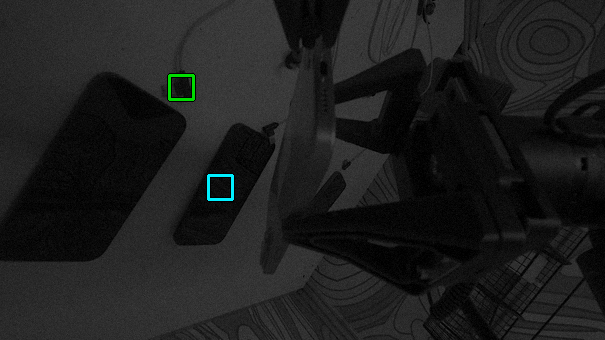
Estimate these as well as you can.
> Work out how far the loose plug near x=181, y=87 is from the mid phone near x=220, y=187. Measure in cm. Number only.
11.8
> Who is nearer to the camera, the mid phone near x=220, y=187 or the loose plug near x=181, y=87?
loose plug
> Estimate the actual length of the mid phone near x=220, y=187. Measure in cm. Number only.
15.1
